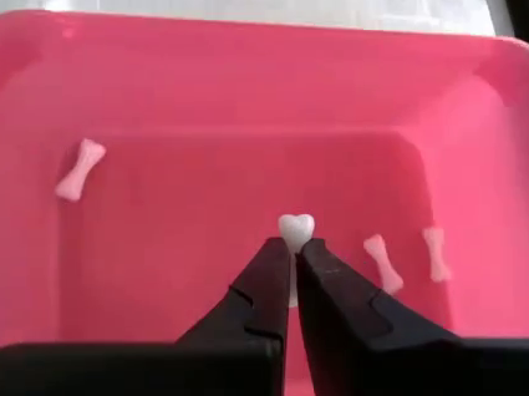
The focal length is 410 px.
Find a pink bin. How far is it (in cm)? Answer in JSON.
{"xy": [392, 132], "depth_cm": 19.2}
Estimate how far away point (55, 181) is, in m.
0.160
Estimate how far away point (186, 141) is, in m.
0.174
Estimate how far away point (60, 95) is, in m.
0.133
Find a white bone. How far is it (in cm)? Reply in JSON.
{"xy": [69, 189], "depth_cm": 15.9}
